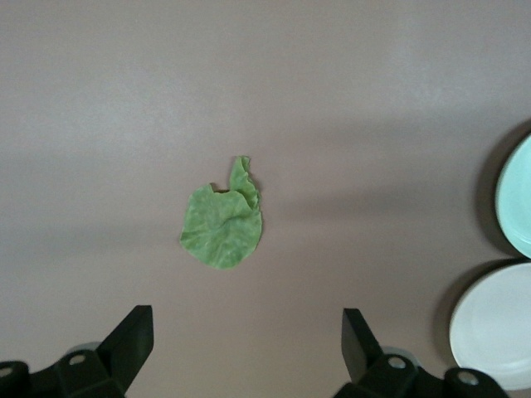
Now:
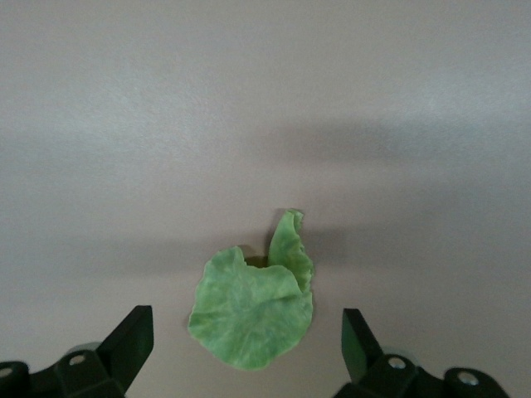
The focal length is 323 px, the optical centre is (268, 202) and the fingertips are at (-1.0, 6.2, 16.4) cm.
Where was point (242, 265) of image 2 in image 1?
[212, 195]
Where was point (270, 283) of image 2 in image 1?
[229, 204]
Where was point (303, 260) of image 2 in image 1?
[250, 187]
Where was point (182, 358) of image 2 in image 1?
[178, 264]
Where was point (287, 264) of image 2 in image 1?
[239, 190]
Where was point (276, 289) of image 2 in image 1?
[234, 208]
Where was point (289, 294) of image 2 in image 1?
[242, 210]
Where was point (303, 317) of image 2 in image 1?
[255, 229]
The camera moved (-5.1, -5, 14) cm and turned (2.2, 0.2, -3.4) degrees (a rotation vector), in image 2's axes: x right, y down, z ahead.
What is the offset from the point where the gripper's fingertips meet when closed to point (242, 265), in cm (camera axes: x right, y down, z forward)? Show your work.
Same point in image 1: (212, 195)
Lens distortion: small
With the camera's turn undone = (212, 195) rotated by (-2.2, -0.2, 3.4) degrees = (211, 204)
Disparity in y = 204 − 265 = -61 px
Pixels from centre = 204 − 202 = 2 px
Depth = (focal length × move down − pixels from centre × move ahead) / disparity = (323 × (-5) − 2 × 14) / (-61) = (-1615 − 28) / (-61) = -1643 / (-61) = 26.9 cm
Right of the camera = (x − centre x) × depth / focal length = (242 − 268) × 26.9 / 323 = -2.2 cm
Down from the camera = (y − centre y) × depth / focal length = (265 − 202) × 26.9 / 323 = 5.2 cm
Offset = (right, down, depth) − fingertips = (-2.2, 5.2, 26.9) − (-1.0, 6.2, 16.4) = (-1.2, -1.0, 10.5) cm
Between the fingers? no
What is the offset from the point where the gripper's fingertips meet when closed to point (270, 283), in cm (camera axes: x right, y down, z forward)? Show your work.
Same point in image 1: (229, 204)
Lens distortion: small
With the camera's turn undone = (229, 204) rotated by (-2.2, -0.2, 3.4) degrees = (227, 214)
Disparity in y = 214 − 283 = -69 px
Pixels from centre = 214 − 202 = 12 px
Depth = (focal length × move down − pixels from centre × move ahead) / disparity = (323 × (-5) − 12 × 14) / (-69) = (-1615 − 168) / (-69) = -1783 / (-69) = 25.8 cm
Right of the camera = (x − centre x) × depth / focal length = (270 − 268) × 25.8 / 323 = 0.2 cm
Down from the camera = (y − centre y) × depth / focal length = (283 − 202) × 25.8 / 323 = 6.5 cm
Offset = (right, down, depth) − fingertips = (0.2, 6.5, 25.8) − (-1.0, 6.2, 16.4) = (1.2, 0.3, 9.4) cm
Between the fingers? no
